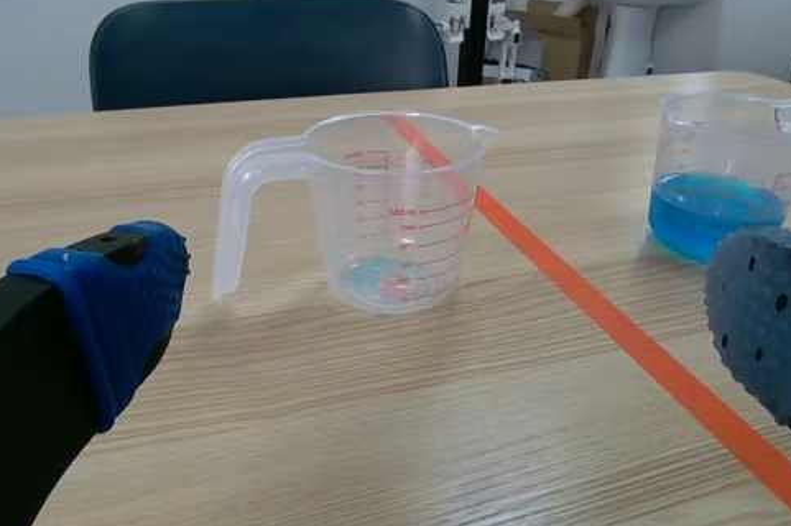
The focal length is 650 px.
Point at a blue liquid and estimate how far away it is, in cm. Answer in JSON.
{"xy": [696, 209], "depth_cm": 38.5}
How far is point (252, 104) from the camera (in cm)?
65.8
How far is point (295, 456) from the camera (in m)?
0.252
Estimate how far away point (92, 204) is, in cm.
44.5
